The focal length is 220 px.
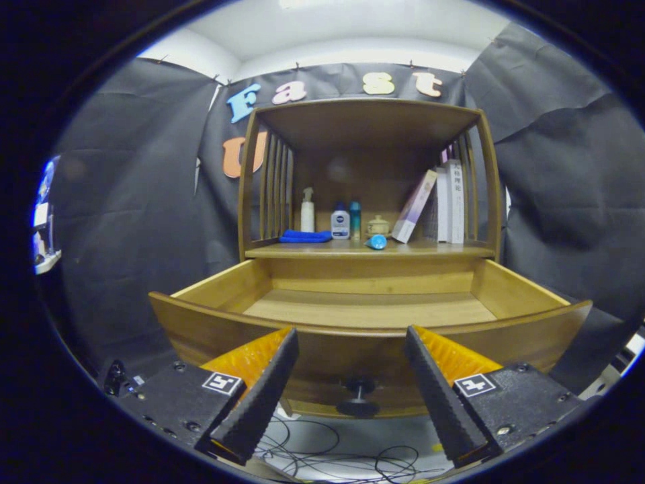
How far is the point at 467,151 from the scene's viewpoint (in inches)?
16.75

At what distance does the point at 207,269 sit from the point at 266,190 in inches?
33.22

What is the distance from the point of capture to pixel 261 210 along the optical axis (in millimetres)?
524

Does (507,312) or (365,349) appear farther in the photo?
(507,312)

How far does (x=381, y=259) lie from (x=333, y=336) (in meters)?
0.315

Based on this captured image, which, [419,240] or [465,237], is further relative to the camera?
[419,240]

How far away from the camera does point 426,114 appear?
38.5 cm

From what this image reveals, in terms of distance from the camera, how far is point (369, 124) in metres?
0.488

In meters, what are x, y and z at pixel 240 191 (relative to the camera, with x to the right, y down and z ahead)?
(-0.177, -0.120, 0.426)

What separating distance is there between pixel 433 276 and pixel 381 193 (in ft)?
1.278

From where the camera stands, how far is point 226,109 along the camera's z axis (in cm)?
107.3

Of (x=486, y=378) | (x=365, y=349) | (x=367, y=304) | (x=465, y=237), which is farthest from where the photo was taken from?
(x=465, y=237)

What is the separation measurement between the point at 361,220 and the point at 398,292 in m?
0.339

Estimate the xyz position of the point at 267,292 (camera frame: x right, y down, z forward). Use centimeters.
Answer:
(-13.4, 13.3, 48.9)

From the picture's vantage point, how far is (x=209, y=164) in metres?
1.047

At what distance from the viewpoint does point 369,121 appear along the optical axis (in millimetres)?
468

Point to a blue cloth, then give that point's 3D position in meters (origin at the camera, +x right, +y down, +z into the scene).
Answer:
(304, 236), at (-0.050, -0.018, 0.604)

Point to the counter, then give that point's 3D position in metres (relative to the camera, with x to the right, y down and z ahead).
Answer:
(432, 251), at (0.214, 0.020, 0.385)

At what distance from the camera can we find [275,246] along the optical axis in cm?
51.5
